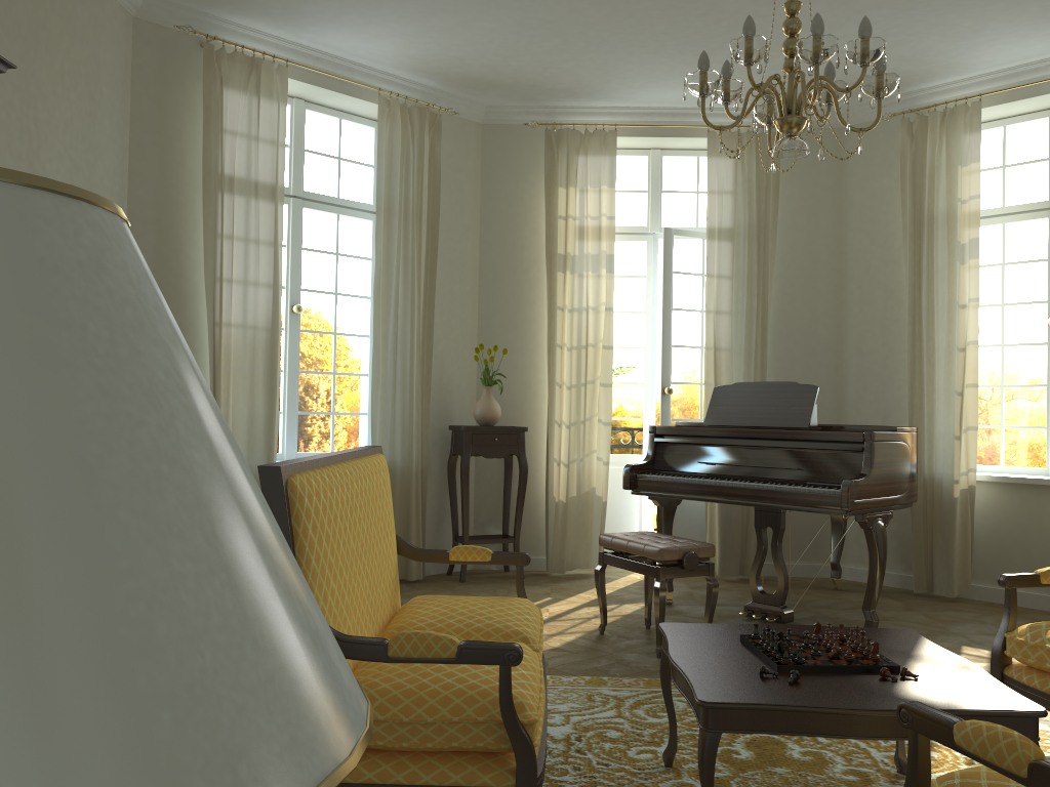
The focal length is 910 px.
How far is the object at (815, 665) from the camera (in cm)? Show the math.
Opposite edges: (740, 642), (900, 670)
True size ≈ 49.7 cm
Apparent size = √((900 - 740)² + (670 - 642)²) = 162 px
Distance from the camera = focal length × true size / apparent size = 910 × 49.7 / 162 = 279.2 cm
